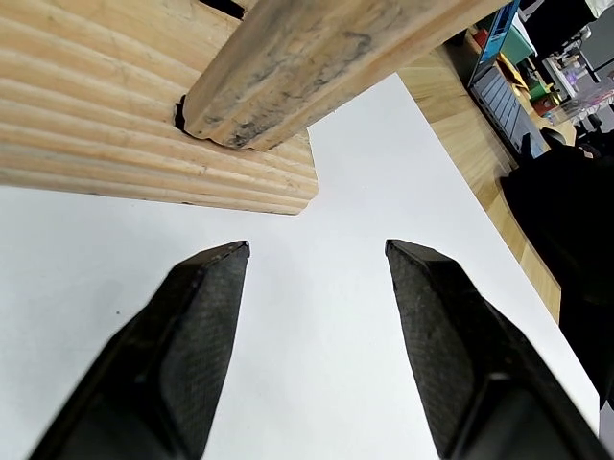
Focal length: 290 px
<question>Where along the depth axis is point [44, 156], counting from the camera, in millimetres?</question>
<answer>It's about 98 millimetres away.</answer>
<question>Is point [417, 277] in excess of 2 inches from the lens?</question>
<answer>Yes.</answer>
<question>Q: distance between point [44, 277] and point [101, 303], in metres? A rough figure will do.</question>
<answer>Best guess: 0.02 metres.</answer>
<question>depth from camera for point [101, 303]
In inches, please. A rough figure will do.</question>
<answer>It's 4 inches away.</answer>
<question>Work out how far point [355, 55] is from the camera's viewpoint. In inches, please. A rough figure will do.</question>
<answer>I'd say 3 inches.</answer>
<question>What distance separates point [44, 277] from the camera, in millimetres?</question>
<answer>Around 98 millimetres.</answer>
